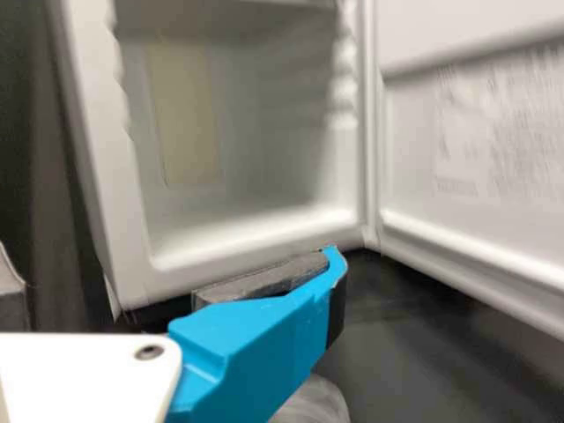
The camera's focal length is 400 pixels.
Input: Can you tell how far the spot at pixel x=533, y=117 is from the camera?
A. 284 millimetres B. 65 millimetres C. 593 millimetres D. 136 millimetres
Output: A.
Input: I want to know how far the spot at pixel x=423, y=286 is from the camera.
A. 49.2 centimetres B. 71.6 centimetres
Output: A.
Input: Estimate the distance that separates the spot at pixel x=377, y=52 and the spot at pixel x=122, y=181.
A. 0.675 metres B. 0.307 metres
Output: B.
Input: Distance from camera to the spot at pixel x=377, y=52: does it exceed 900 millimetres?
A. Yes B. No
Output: B.
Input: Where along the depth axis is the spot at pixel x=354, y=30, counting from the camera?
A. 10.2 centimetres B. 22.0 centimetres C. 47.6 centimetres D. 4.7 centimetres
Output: C.
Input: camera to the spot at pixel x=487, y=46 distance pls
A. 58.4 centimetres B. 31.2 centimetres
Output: B.
